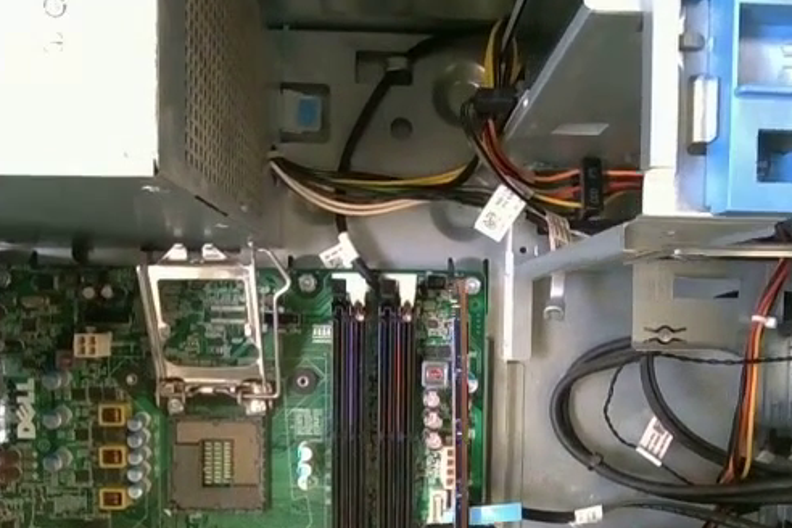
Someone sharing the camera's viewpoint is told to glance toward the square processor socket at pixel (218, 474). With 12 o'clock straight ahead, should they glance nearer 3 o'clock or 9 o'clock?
9 o'clock
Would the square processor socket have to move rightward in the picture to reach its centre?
yes
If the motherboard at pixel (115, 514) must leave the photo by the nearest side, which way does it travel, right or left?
left
